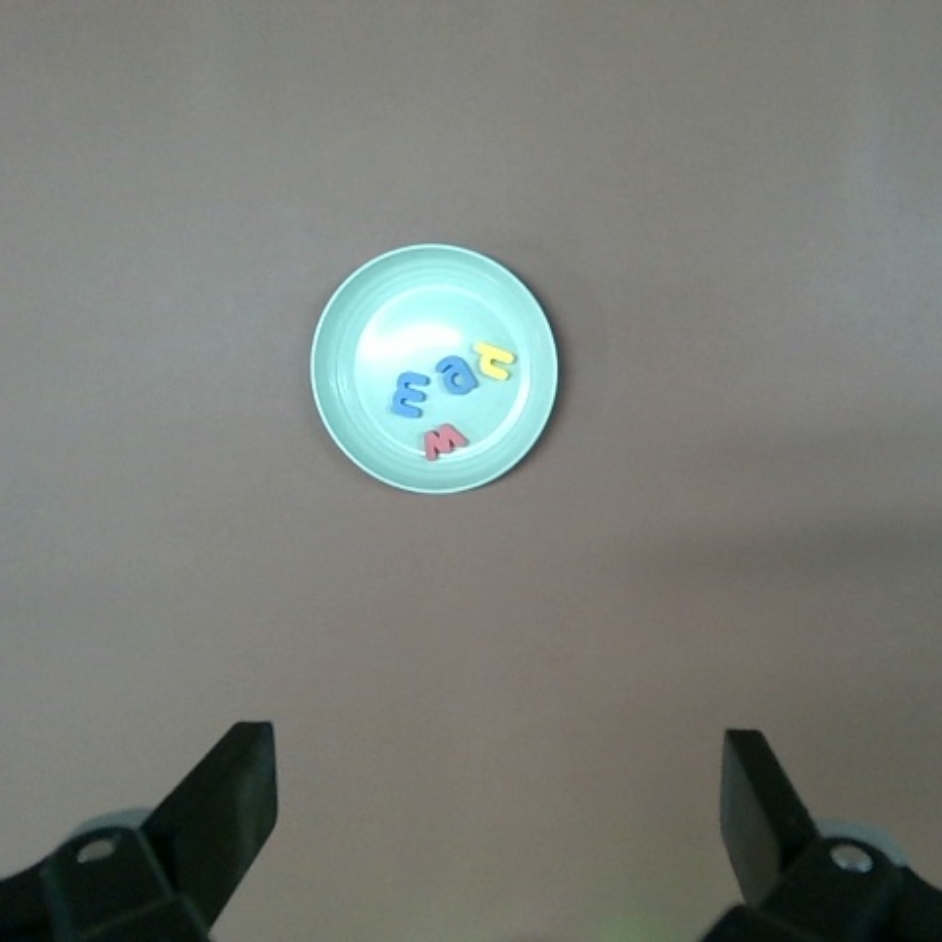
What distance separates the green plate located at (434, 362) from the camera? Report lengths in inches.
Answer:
24.9in
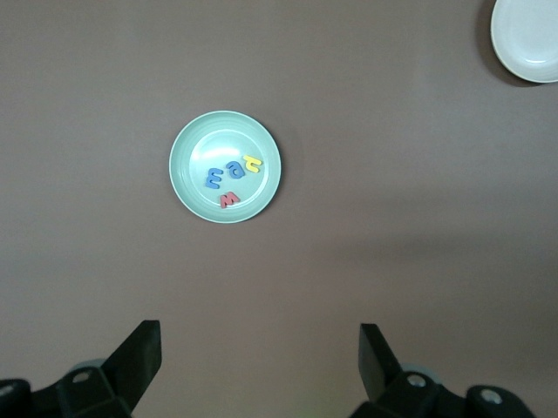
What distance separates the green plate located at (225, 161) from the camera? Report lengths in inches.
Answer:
24.4in
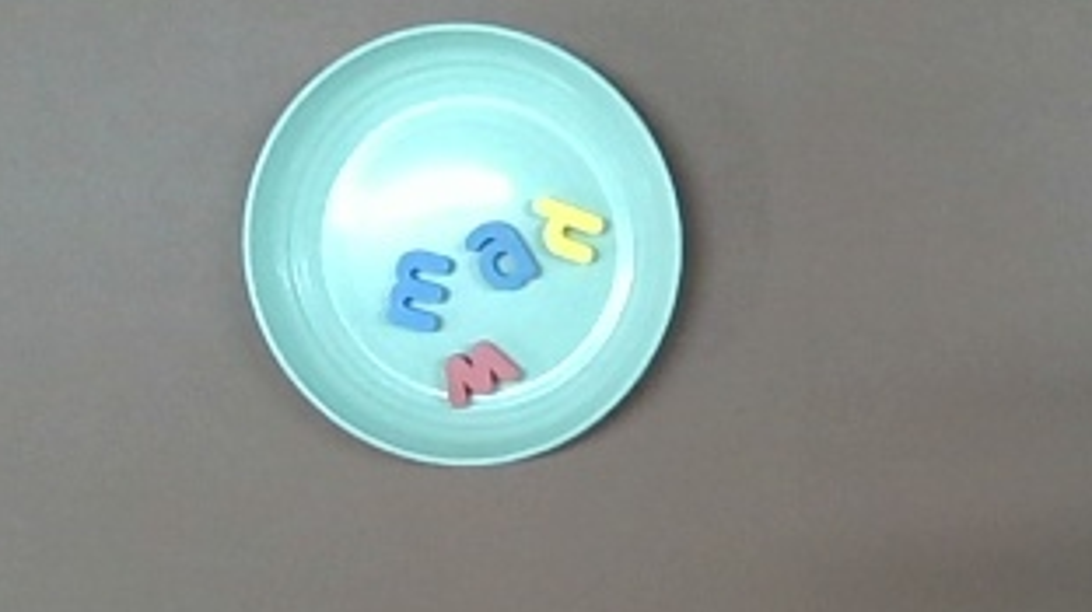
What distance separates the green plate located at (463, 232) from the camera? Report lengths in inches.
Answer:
25.0in
